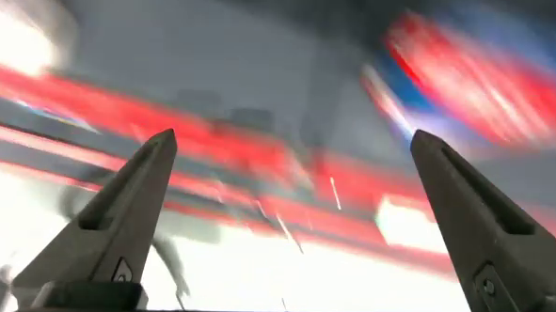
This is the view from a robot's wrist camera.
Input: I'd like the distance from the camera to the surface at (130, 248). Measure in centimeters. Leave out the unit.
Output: 8.4
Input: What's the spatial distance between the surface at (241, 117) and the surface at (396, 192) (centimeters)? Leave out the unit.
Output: 18.5
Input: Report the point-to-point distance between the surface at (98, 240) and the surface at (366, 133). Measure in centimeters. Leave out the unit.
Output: 29.8
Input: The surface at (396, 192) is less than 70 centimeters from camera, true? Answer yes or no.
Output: yes
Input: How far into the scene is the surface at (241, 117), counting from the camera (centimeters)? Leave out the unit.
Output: 30.2
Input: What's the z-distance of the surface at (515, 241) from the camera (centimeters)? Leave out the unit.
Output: 7.6
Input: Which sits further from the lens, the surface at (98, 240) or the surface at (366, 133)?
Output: surface at (366, 133)
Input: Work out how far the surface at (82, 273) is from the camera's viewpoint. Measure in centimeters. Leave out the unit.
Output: 6.4
